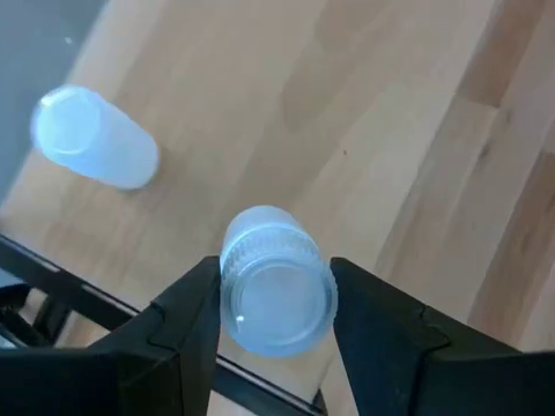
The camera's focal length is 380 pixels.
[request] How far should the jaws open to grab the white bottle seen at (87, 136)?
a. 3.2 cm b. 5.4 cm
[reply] a.
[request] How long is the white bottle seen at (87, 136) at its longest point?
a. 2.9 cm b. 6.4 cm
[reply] b.
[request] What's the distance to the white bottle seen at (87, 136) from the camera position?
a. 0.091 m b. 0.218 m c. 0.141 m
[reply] c.
